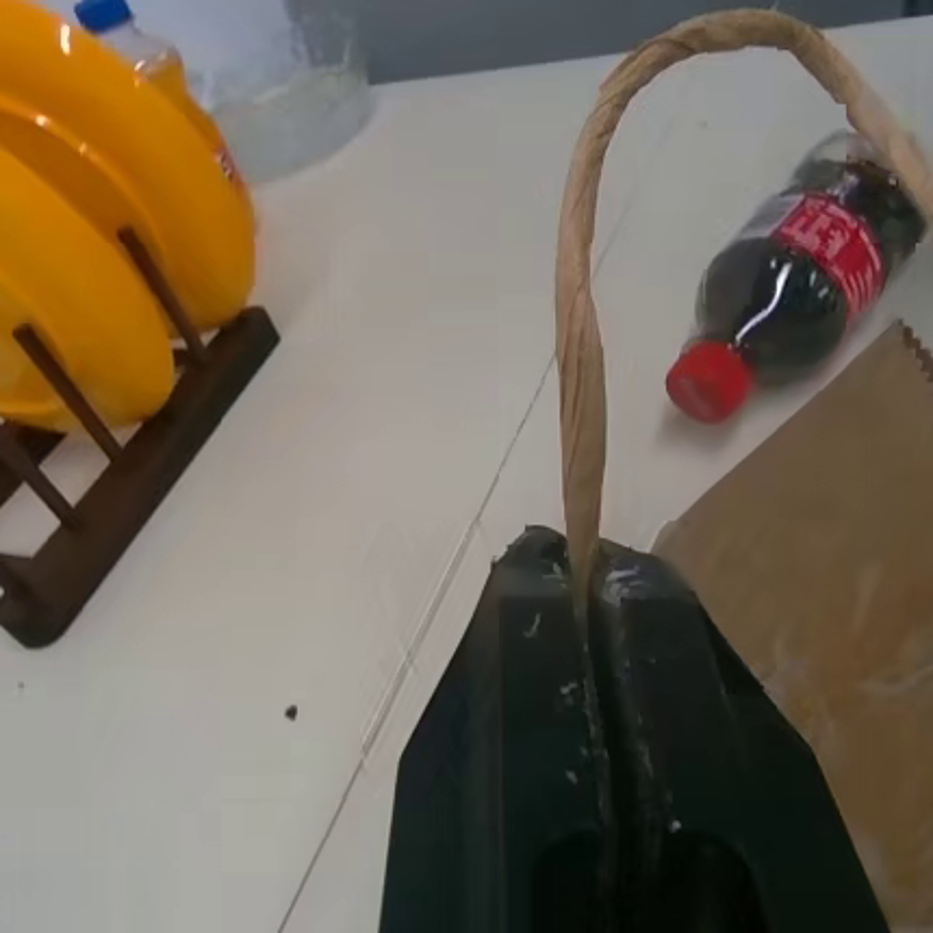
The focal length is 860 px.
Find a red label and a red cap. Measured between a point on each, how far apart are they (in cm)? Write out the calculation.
Red label: at (819, 226), depth ≈ 32.0 cm
Red cap: at (708, 378), depth ≈ 31.7 cm
Difference across the image ≈ 7.2 cm
Depth difference = 32.0 − 31.7 = 0.3 cm
Straight-line distance = √(difference across the image² + depth difference²) = √(7.2² + 0.3²) = 7.2 cm
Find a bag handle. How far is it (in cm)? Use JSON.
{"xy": [582, 361], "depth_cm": 9.2}
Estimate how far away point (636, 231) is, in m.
0.442
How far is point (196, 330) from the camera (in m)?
0.422
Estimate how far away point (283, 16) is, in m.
0.720
